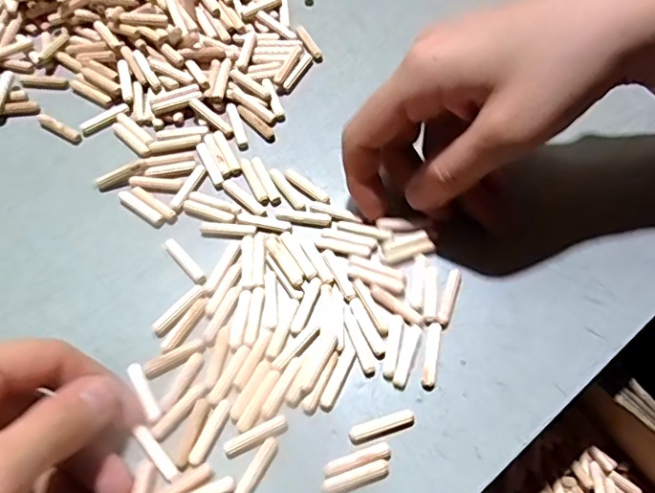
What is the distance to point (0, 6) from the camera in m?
0.35

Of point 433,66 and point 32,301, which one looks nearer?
point 433,66

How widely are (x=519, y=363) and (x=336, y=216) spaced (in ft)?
0.38

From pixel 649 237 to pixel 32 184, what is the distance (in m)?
0.33

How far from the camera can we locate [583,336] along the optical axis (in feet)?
0.84

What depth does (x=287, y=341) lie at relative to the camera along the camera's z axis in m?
0.26

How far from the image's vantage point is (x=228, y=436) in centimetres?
24.0

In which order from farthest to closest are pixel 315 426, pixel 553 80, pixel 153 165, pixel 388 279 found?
pixel 153 165, pixel 388 279, pixel 315 426, pixel 553 80

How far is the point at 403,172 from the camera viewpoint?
278 mm

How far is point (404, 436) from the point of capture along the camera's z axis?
9.43 inches

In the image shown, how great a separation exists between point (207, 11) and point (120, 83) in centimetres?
7.3

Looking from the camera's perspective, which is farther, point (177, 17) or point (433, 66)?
point (177, 17)

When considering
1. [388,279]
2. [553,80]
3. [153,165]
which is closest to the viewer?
[553,80]

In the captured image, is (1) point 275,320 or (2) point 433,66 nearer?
(2) point 433,66

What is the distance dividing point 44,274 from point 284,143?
0.472 feet

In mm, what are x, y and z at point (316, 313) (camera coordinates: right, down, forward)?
(-5, 32, 262)

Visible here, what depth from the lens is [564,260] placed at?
0.28 meters

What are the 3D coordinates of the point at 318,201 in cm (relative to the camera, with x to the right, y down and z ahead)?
(-0.5, -2.4, 29.1)

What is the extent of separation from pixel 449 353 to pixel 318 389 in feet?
0.21

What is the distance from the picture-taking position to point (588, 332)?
0.843 feet

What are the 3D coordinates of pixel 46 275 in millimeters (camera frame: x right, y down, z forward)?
(-143, 15, 278)

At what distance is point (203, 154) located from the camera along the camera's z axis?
0.30 meters

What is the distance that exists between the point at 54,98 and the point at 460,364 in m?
0.28
